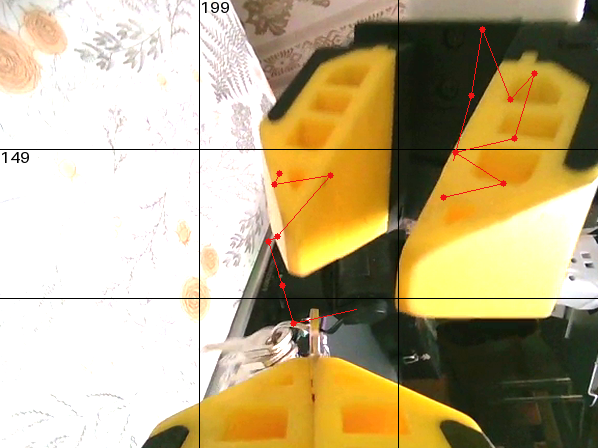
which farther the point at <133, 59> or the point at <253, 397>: the point at <133, 59>
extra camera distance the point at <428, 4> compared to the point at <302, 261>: 44 mm
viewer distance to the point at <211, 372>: 332 mm
